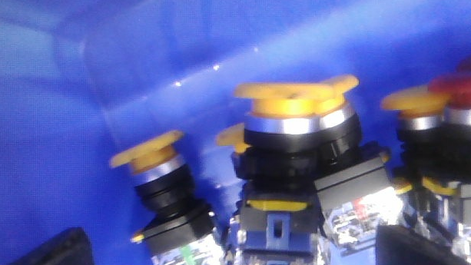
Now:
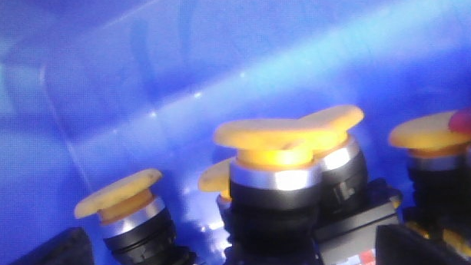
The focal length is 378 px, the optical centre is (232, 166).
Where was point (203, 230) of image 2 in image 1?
[217, 186]
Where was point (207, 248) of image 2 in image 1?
[221, 203]
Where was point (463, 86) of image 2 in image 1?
[447, 62]
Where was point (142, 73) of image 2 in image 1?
[168, 47]
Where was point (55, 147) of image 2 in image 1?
[93, 110]
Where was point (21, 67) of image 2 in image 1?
[66, 40]
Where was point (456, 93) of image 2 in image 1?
[440, 68]
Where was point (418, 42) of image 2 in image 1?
[408, 23]
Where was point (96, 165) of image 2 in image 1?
[126, 128]
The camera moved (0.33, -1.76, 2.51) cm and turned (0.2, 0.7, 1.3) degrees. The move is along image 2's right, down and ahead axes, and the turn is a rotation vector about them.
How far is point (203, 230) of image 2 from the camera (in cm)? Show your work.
Match in image 1: (217, 186)
Lens distortion: small
Without the rotation = (217, 186) rotated by (-0.2, -0.7, -1.3) degrees = (213, 188)
Parallax in y = 188 - 230 = -42 px
Pixels from centre = 188 - 166 = 22 px
Depth = (focal length * move down - pixels from centre * move ahead) / parallax = (378 * (-1.76) - 22 * 2.51) / (-42) = (-665.28 - 55.22) / (-42) = -720.5 / (-42) = 17.2 cm
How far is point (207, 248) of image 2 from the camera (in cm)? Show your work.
Match in image 1: (221, 203)
Lens distortion: small
Without the rotation = (221, 203) rotated by (-0.2, -0.7, -1.3) degrees = (217, 205)
Parallax in y = 205 - 248 = -43 px
Pixels from centre = 205 - 166 = 39 px
Depth = (focal length * move down - pixels from centre * move ahead) / parallax = (378 * (-1.76) - 39 * 2.51) / (-43) = (-665.28 - 97.89) / (-43) = -763.17 / (-43) = 17.7 cm
